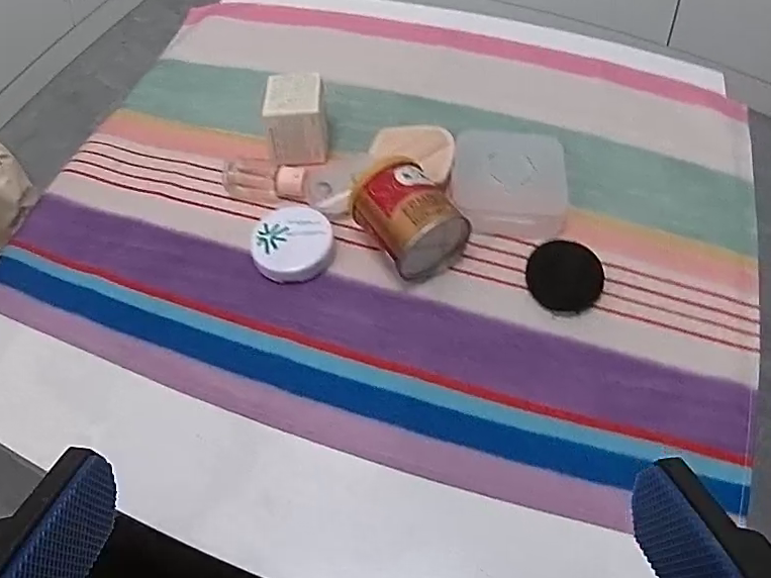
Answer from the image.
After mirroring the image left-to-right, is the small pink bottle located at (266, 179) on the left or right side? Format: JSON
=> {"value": "right"}
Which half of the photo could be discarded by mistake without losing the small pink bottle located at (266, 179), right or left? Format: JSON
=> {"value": "right"}
